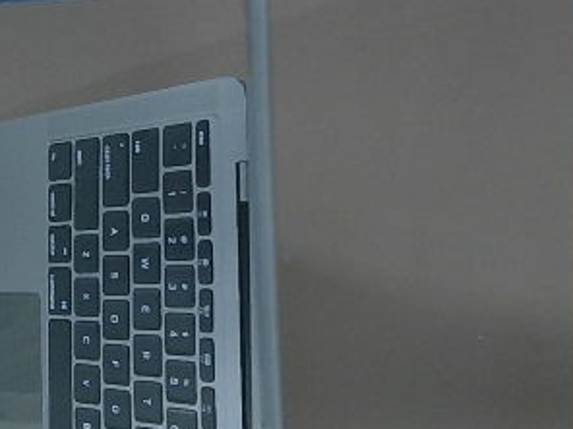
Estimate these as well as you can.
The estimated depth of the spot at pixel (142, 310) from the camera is 41.5 centimetres.
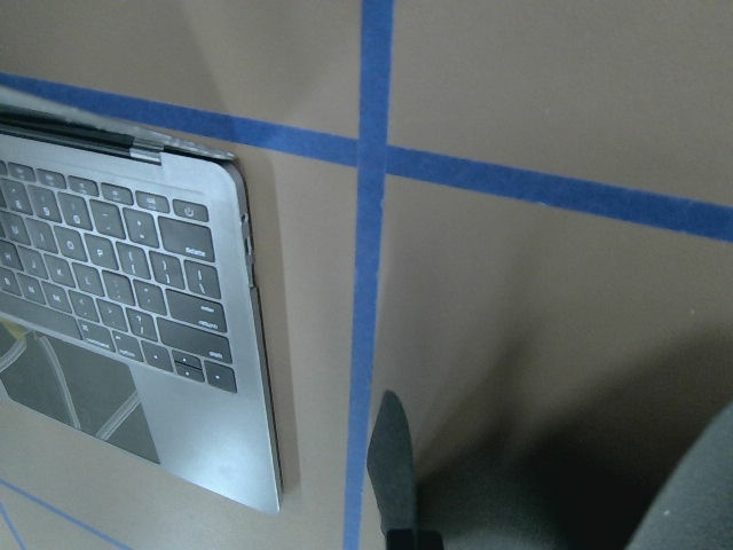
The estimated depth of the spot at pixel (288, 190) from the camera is 19.5 centimetres.
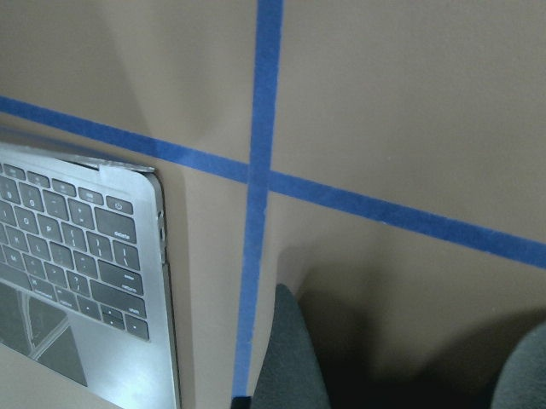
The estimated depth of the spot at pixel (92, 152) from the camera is 20.5 centimetres.
